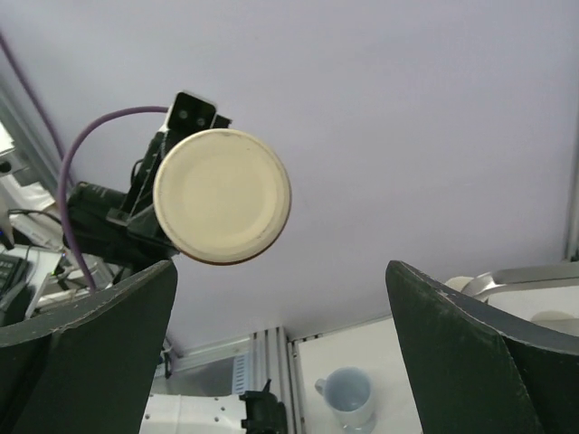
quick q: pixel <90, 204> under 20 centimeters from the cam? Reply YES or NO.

NO

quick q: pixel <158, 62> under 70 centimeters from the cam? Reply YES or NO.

YES

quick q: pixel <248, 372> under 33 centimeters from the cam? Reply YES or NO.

NO

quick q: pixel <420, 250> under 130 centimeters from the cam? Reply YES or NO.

YES

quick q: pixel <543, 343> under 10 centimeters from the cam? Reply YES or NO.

YES

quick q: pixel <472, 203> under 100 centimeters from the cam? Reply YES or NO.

YES

